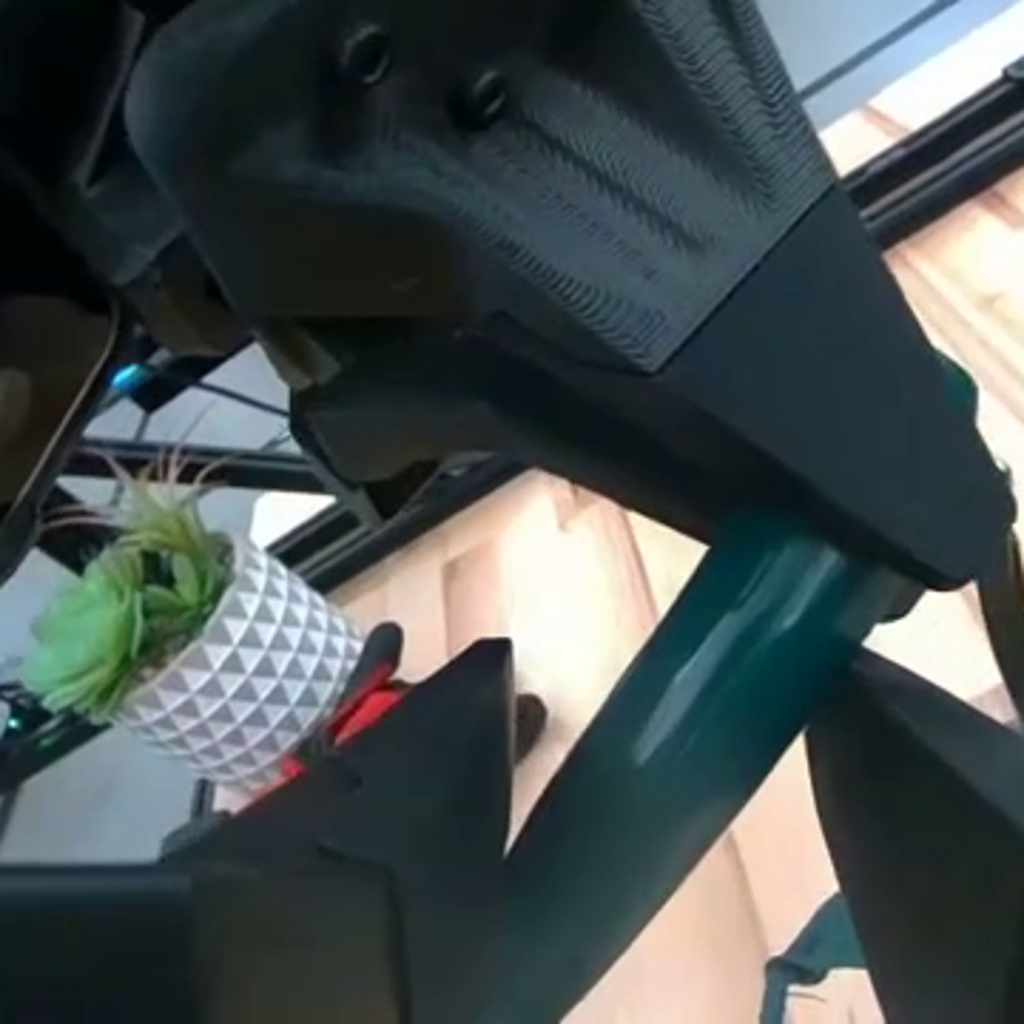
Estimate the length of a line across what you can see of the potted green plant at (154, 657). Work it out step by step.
Actual size ≈ 12.6 cm
Opposite edges: (99, 720), (254, 546)
Size in the image = √((254 - 99)² + (720 - 546)²) = 233 px
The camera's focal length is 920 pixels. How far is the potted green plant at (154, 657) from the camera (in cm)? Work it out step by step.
Depth = focal length × actual size / size in the image = 920 × 12.6 / 233 = 49.8 cm
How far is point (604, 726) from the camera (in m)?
0.10
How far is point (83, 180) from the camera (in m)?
0.09
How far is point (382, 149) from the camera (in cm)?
7.7
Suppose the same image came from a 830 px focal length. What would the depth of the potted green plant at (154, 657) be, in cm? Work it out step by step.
Depth = focal length × actual size / size in the image = 830 × 12.6 / 233 = 44.9 cm
